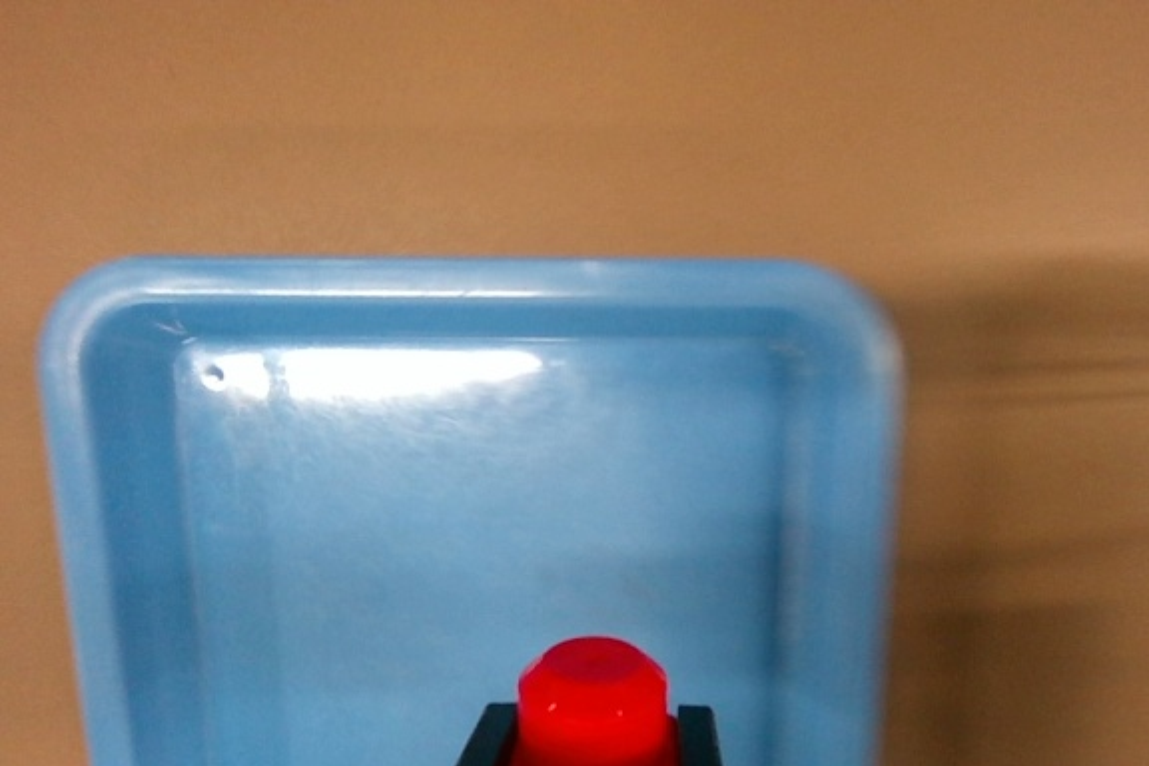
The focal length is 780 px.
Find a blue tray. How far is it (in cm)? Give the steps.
Location: (352, 483)
Opposite edges: (68, 579), (888, 505)
Size in pixels = √((888 − 68)² + (579 − 505)²) = 823 px
Physical size ≈ 26.1 cm
Distance from the camera = focal length × physical size / size in pixels = 780 × 26.1 / 823 = 24.7 cm
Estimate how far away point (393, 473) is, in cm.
26.7
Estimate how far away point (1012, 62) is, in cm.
24.3
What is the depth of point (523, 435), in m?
0.265
